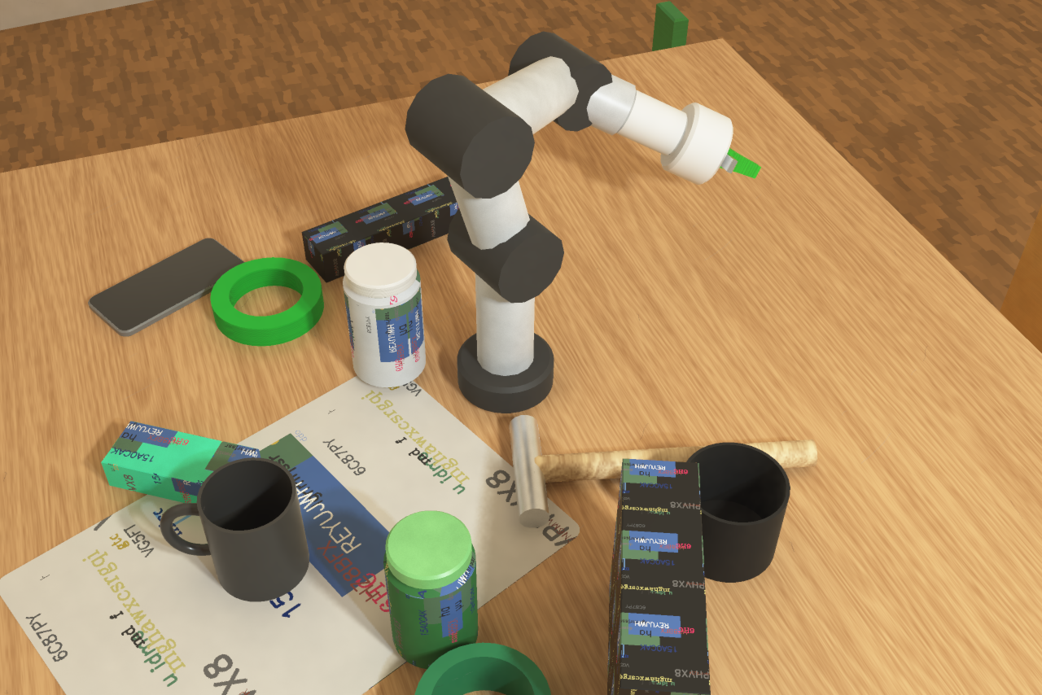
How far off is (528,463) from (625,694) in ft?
1.078

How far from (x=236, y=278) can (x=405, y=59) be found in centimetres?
216.5

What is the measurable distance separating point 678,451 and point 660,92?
0.659 meters

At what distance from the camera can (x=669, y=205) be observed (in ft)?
4.431

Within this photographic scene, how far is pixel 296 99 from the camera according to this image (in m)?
3.085

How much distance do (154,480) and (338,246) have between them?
1.100ft

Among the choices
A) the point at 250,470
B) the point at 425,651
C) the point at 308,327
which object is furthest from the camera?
the point at 308,327

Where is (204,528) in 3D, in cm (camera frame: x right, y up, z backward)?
(-24.8, -14.2, -90.7)

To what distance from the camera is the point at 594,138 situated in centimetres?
145.1

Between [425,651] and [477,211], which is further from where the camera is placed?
[477,211]

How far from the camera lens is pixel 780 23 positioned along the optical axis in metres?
3.415

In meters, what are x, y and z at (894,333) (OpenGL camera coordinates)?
(0.386, 0.015, -1.193)

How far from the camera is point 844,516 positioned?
1.019 m

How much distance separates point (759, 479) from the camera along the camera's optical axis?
3.243 ft

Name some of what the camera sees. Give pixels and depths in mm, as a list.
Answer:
- phone (164,287): 1223 mm
- mug (244,506): 974 mm

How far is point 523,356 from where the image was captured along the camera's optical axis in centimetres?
108.4

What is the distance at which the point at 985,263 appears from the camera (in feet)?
8.547

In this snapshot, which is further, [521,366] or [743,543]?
[521,366]
